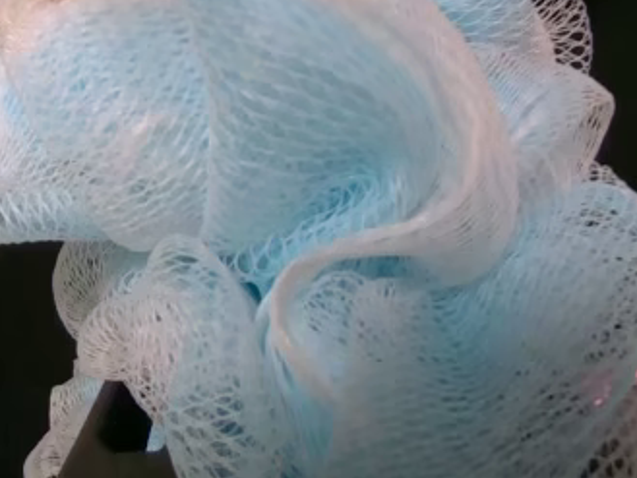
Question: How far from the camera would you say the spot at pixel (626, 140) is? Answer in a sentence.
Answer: The estimated depth of the spot at pixel (626, 140) from the camera is 0.264 metres.

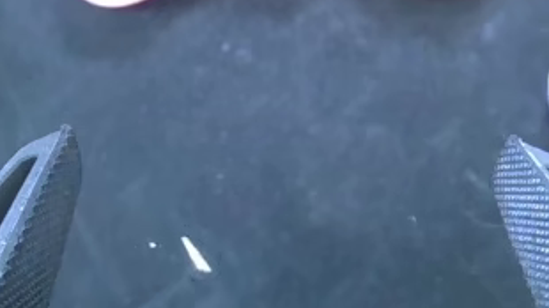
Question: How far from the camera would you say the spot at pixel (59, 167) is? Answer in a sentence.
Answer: The estimated depth of the spot at pixel (59, 167) from the camera is 0.120 metres.

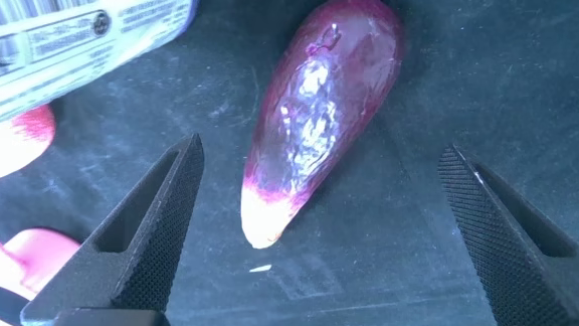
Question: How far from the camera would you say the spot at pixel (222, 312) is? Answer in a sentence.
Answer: The estimated depth of the spot at pixel (222, 312) from the camera is 0.309 metres.

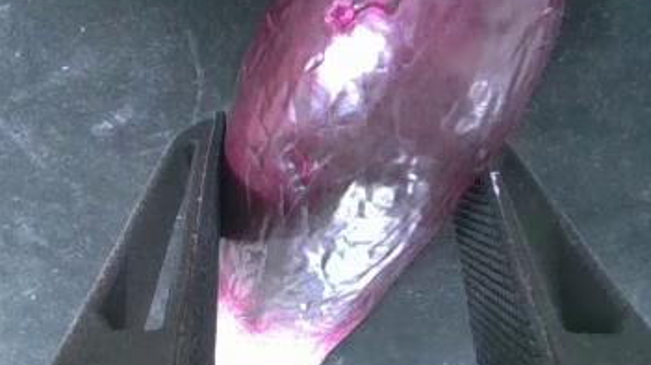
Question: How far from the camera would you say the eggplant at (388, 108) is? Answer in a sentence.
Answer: The estimated depth of the eggplant at (388, 108) from the camera is 0.087 metres.

